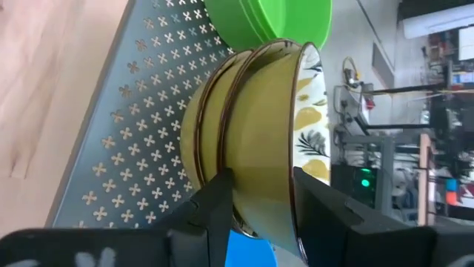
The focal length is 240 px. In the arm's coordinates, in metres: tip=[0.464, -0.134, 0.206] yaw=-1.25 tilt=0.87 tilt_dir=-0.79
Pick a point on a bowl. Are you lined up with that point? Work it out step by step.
Bowl: pixel (274, 130)
Where the gripper would land if lowered vertically: (167, 161)
Offset right in the image ≈ -0.010 m, after correcting for the viewing angle (in raw pixels, the point is right of the landing spot)
Offset up in the image ≈ 0.020 m
Image right, in the arm's axes = (cos(yaw), sin(yaw)) = (cos(-1.25), sin(-1.25)) = (0.315, -0.949)
Image up, in the arm's axes = (-sin(yaw), cos(yaw)) = (0.949, 0.315)
Move = offset right · image right + offset up · image up = -0.010 · (0.315, -0.949) + 0.020 · (0.949, 0.315) = (0.016, 0.016) m
Goal = tip + move = (0.464, -0.134) + (0.016, 0.016) = (0.480, -0.118) m
Distance to move = √(0.016² + 0.016²) = 0.023 m
Lined up (within 0.02 m)? 0.023 ≥ 0.02, so no
